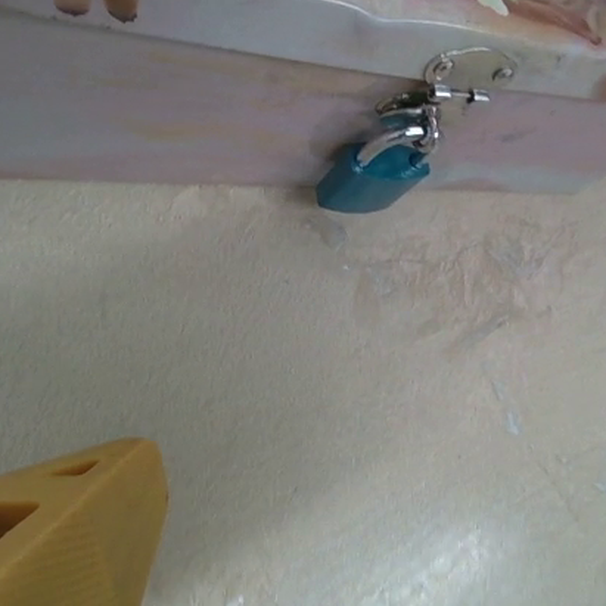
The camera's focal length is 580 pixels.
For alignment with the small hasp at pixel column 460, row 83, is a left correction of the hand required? No
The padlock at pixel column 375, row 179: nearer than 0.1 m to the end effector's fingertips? Yes
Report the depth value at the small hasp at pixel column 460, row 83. 0.129 m.
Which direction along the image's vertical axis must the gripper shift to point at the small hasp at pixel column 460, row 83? Go up to aim at the small hasp at pixel column 460, row 83.
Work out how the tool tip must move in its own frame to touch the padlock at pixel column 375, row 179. The hand-frame displacement from the fingertips to the padlock at pixel column 375, row 179 is 0.003 m left, 0.021 m up and 0.076 m forward.
